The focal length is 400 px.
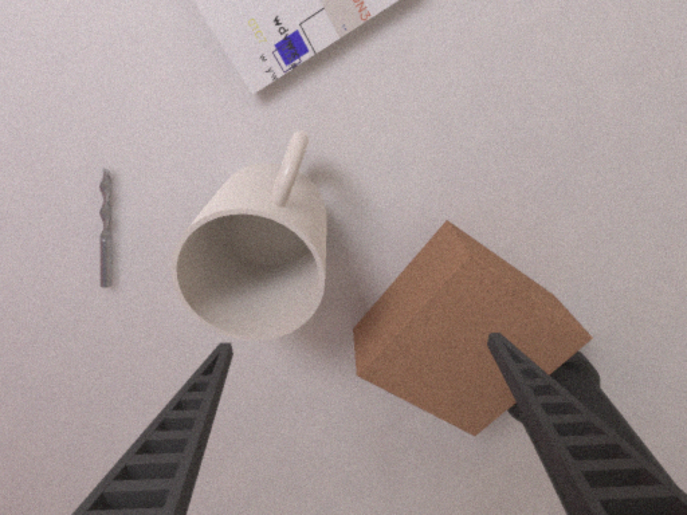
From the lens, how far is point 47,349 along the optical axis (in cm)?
36.7

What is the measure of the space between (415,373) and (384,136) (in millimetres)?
180

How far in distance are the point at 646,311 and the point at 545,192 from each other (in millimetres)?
164

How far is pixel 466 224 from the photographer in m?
0.321

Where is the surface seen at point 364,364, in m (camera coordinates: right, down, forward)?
(0.016, 0.082, 0.310)

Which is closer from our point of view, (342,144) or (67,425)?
(342,144)

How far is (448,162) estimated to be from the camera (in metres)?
0.298

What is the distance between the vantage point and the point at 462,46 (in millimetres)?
263

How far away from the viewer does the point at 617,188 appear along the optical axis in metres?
0.310

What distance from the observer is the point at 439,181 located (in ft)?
0.997

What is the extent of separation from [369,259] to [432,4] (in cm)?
18.3

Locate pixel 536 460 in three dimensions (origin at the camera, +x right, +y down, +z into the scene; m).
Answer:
(0.218, 0.231, 0.456)

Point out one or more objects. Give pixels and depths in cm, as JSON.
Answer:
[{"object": "mug", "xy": [256, 254], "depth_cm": 32.3}, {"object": "box", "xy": [451, 329], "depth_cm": 29.2}]

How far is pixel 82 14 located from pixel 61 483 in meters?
0.481

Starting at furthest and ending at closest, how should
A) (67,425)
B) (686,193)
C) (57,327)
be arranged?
(67,425)
(57,327)
(686,193)

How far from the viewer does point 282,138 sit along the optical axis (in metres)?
0.287

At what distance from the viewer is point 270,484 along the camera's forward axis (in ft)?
1.521

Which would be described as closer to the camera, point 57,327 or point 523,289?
point 523,289
